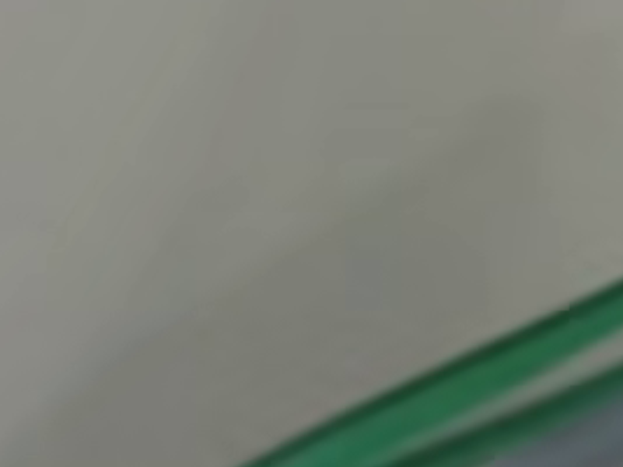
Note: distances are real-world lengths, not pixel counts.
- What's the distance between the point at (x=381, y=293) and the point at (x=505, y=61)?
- 86 millimetres
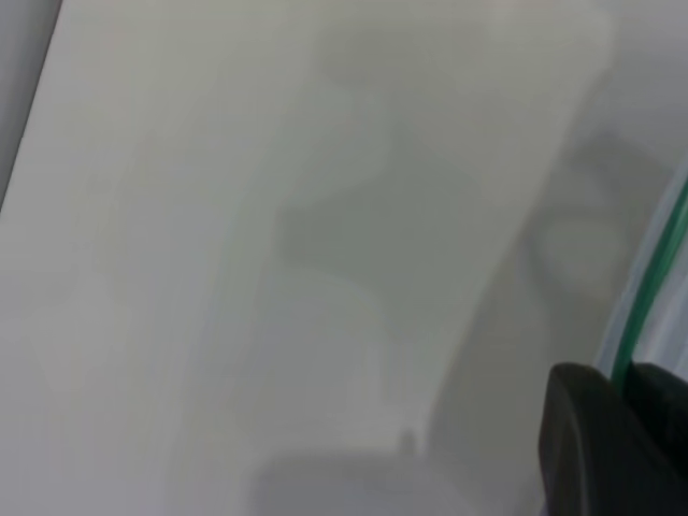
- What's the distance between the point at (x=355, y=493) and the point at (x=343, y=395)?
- 43 millimetres
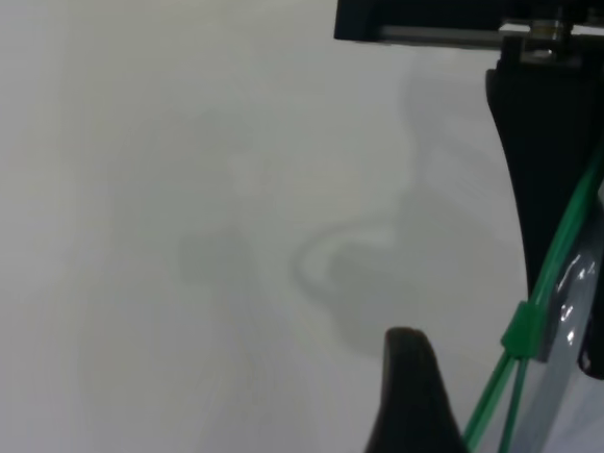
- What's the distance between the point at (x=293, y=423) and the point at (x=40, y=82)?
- 311 millimetres
